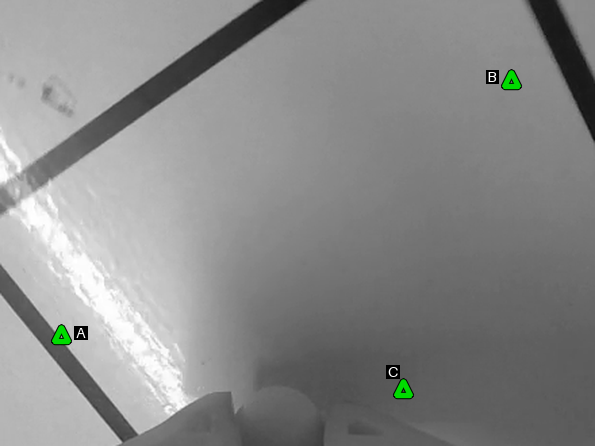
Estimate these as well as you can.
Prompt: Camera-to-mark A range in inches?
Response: approx. 3.8 inches

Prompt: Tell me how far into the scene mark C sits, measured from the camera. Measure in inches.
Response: approx. 3.8 inches

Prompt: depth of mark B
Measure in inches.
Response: approx. 3.2 inches

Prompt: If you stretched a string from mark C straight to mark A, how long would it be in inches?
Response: approx. 2.5 inches

